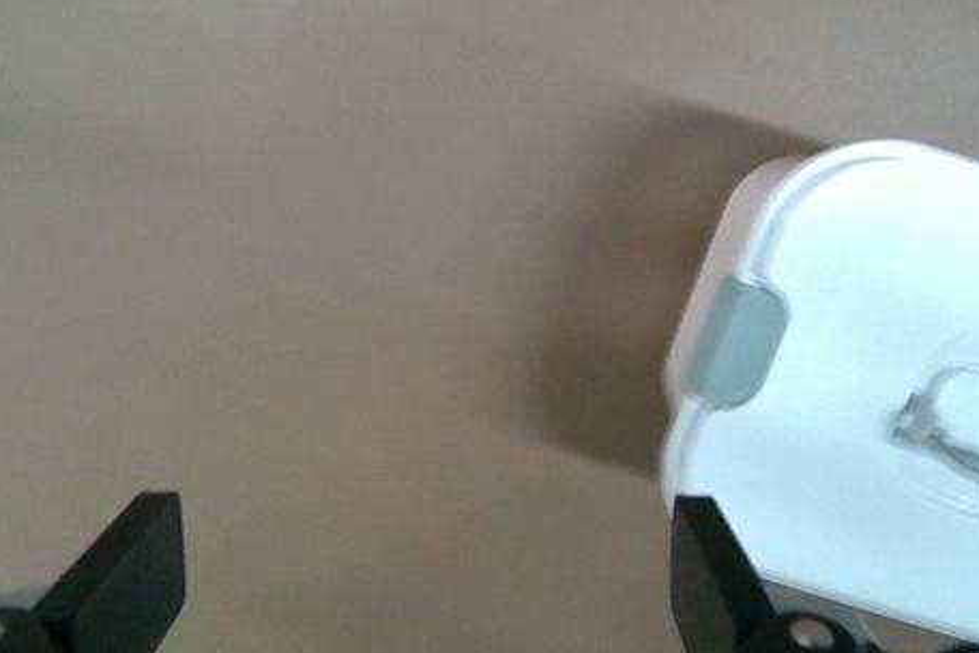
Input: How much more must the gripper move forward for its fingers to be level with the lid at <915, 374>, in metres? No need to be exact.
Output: That'd be 0.26m.
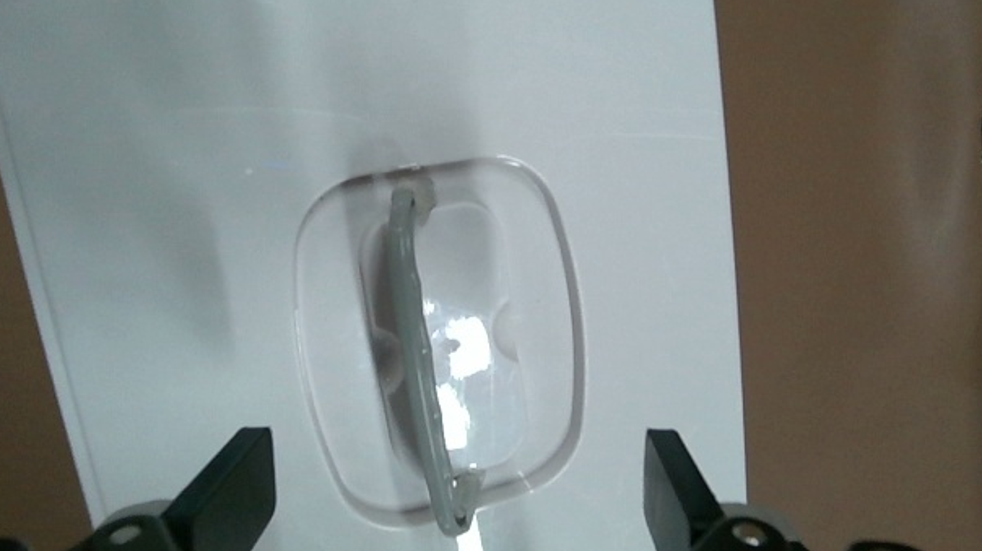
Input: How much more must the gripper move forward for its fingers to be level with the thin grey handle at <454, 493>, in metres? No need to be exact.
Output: That'd be 0.07m.
